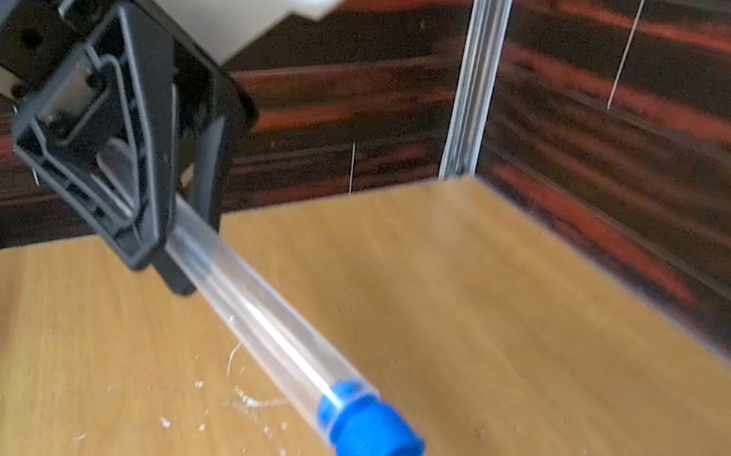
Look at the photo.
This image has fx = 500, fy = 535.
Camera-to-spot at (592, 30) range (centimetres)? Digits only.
66.8

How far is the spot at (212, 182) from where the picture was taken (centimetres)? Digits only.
19.3

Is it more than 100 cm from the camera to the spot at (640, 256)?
Nope

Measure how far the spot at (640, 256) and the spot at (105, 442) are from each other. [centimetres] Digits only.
59.9

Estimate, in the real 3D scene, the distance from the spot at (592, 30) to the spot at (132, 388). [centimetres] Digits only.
63.4

